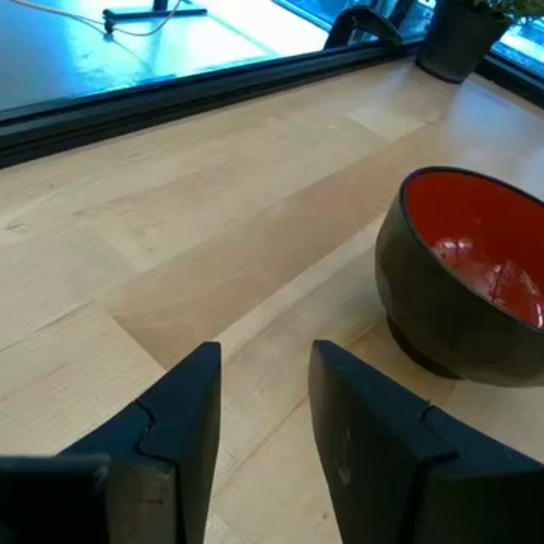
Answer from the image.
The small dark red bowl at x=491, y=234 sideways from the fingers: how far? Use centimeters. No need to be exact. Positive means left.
-13
